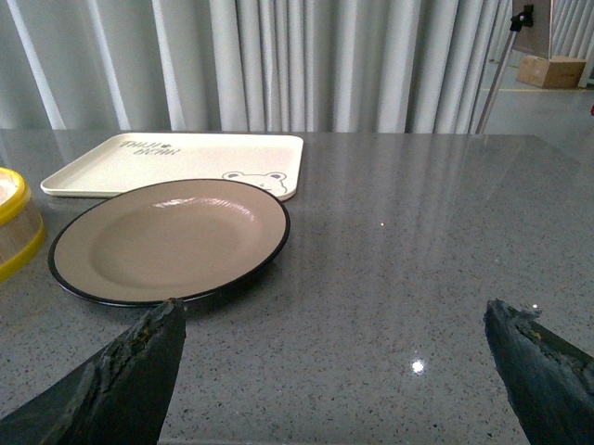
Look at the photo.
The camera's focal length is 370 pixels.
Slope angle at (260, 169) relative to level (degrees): 1°
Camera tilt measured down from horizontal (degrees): 30°
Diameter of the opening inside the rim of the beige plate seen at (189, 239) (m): 0.202 meters
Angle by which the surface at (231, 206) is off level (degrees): 31°
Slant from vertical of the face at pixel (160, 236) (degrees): 86°
